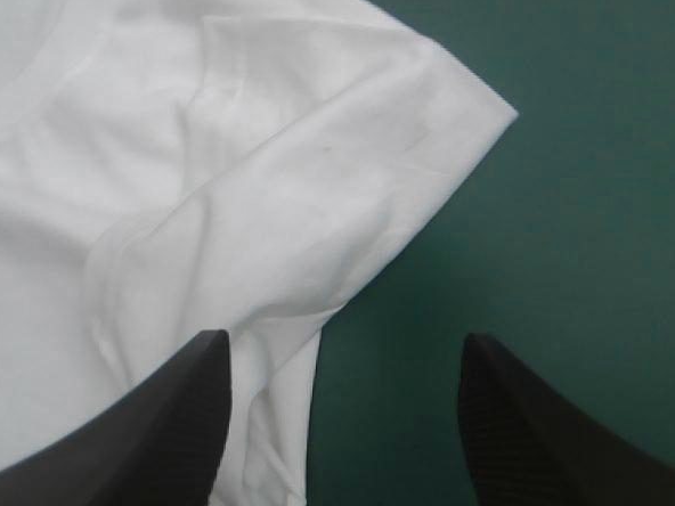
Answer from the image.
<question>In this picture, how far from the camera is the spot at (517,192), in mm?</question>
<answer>252 mm.</answer>
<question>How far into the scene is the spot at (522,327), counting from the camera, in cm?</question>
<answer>25.5 cm.</answer>
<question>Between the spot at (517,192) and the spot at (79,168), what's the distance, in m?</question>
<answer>0.204 m.</answer>
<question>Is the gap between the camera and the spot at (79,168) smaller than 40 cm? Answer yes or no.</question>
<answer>Yes.</answer>
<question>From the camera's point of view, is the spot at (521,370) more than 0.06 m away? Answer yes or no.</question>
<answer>Yes.</answer>
